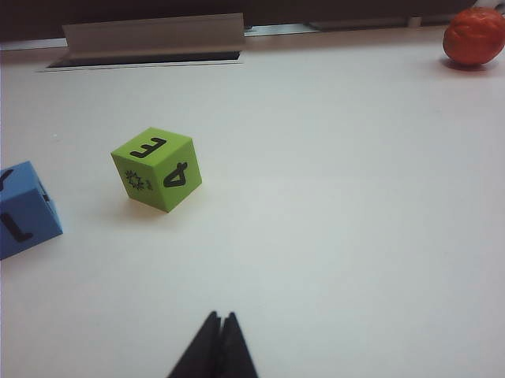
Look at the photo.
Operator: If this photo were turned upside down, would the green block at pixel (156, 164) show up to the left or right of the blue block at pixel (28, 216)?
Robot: left
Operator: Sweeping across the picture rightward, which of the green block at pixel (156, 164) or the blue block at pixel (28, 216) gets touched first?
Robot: the blue block
